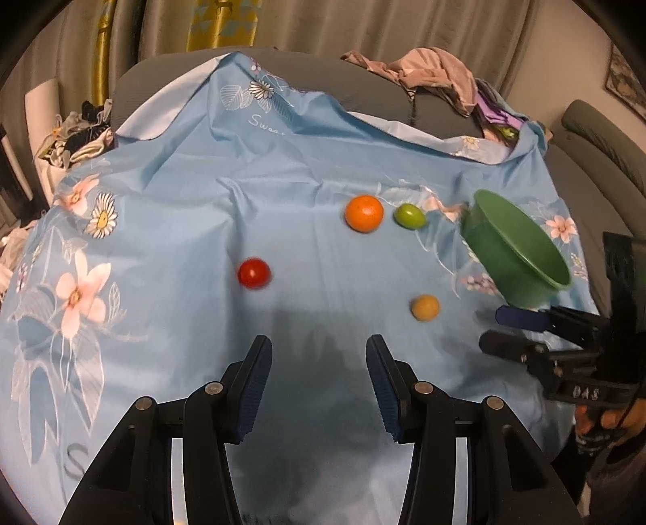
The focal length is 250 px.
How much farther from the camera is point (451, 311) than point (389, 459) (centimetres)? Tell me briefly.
Approximately 10.5 cm.

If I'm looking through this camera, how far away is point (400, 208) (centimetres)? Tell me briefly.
Roughly 31.3 cm from the viewpoint.

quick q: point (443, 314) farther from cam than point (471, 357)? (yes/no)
Yes.

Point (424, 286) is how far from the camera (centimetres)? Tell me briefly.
Roughly 26.0 cm.

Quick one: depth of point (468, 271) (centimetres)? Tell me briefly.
Its depth is about 26.2 cm.

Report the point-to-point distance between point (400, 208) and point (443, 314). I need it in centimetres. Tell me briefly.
Approximately 15.2 cm.

